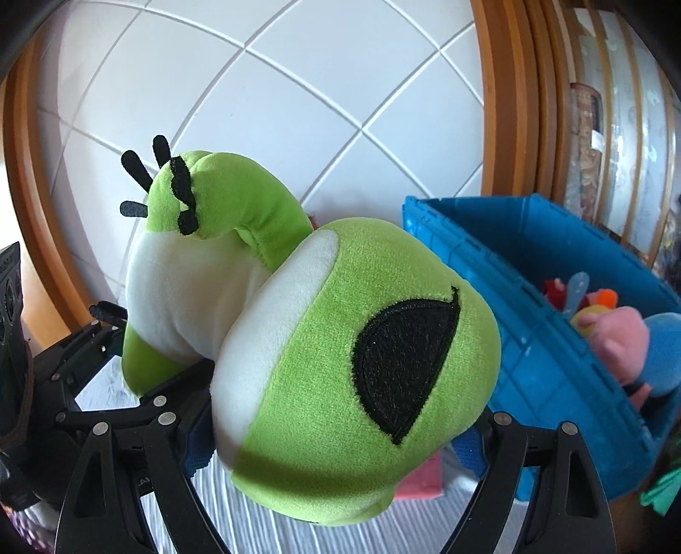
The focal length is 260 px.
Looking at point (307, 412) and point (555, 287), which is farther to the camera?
point (555, 287)

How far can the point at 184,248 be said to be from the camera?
0.102 meters

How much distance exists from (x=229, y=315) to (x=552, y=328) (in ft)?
0.854

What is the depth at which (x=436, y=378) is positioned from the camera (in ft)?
0.228

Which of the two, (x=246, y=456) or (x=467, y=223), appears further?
(x=467, y=223)

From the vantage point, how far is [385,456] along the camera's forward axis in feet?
0.216

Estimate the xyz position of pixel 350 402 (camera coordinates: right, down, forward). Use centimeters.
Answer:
(0.4, 3.1, 6.8)

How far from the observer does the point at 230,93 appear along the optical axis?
1.631 ft

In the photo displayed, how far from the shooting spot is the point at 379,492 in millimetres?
66

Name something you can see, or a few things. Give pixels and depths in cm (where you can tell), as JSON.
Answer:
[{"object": "pink plush", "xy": [617, 337]}, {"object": "pink packet", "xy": [419, 480], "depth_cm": 27.5}, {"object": "blue crate", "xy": [511, 264]}]

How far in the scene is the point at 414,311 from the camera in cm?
7.3

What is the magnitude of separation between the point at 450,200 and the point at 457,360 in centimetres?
50.5

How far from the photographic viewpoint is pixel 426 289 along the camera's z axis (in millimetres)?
76

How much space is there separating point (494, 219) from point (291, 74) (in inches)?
24.81

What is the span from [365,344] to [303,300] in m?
0.022

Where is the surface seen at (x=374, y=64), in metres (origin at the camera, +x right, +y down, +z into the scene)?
(0.112, -0.631, 0.530)

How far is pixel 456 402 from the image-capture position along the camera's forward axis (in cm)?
6.9

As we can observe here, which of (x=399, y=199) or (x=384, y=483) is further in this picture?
(x=399, y=199)
